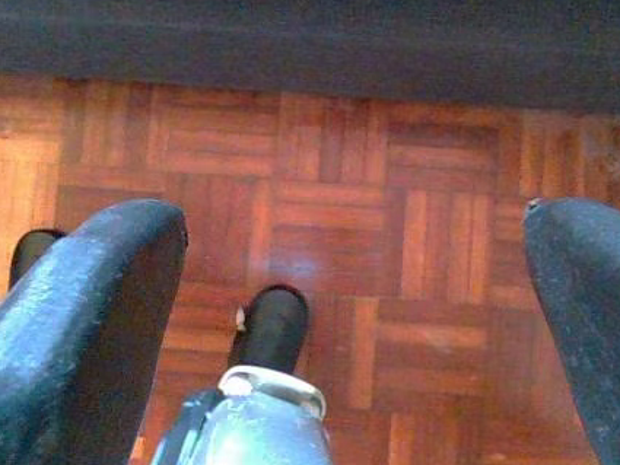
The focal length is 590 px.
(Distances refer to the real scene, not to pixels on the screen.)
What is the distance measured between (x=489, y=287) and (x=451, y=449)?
0.206 metres

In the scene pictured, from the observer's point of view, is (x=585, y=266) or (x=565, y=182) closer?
(x=585, y=266)

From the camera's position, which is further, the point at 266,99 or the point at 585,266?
the point at 266,99

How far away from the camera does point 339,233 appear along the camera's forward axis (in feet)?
2.353

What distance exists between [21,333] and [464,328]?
0.699 meters

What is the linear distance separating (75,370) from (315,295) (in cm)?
66.7

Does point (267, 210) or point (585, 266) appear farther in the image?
point (267, 210)

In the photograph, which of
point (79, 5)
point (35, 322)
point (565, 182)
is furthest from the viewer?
point (565, 182)

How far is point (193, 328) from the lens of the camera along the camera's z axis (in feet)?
2.435

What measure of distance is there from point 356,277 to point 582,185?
0.980ft

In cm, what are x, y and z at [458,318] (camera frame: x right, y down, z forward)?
(18.1, 10.4, 71.8)

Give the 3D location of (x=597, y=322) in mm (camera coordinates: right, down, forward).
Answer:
(38, 12, 77)

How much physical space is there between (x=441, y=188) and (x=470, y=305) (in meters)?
0.147

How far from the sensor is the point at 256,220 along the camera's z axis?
0.721 m

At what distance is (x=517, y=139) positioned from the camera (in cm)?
69.5

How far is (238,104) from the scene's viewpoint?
2.310ft

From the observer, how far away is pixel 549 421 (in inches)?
28.25

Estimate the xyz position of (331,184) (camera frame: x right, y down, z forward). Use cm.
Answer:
(2.6, -5.9, 71.1)

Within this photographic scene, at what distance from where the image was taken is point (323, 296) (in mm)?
726

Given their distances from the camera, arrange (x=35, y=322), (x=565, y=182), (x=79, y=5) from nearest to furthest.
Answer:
(x=35, y=322)
(x=79, y=5)
(x=565, y=182)

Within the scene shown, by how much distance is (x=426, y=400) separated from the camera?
73.1cm

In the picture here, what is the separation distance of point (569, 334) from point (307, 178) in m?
0.632

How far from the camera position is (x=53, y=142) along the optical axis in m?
0.720
